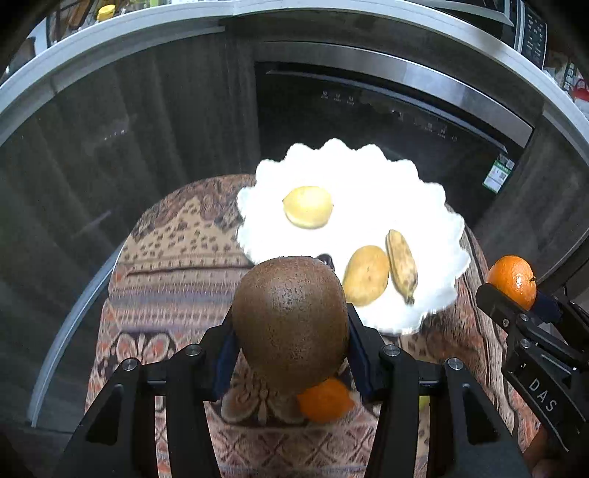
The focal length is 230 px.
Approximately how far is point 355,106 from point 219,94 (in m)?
0.299

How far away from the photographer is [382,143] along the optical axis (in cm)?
40.8

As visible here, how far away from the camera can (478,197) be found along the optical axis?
0.356 metres

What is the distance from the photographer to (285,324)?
78 mm

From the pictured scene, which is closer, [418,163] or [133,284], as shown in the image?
[133,284]

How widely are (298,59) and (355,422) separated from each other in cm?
58.3

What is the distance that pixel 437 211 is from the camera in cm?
26.9

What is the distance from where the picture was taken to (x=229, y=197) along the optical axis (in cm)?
34.6

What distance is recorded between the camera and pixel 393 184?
314mm

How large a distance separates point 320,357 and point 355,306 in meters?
0.153

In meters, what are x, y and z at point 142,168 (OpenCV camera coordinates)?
(-0.274, -0.149, 0.330)

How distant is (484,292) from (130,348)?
35.1 centimetres

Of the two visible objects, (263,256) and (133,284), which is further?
(133,284)

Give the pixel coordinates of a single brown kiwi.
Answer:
(291,320)

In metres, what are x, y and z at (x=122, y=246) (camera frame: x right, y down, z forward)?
(-0.330, -0.006, 0.351)

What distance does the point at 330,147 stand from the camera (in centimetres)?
31.7

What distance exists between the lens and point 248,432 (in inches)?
6.43

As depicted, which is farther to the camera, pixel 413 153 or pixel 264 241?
pixel 413 153
